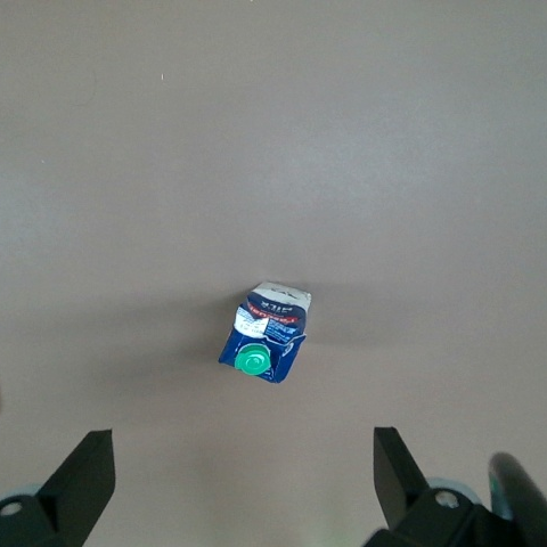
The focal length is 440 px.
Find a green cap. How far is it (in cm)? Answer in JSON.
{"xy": [253, 356], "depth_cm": 43.1}
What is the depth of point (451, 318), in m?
0.63
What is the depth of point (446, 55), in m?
0.58
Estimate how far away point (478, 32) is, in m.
0.57
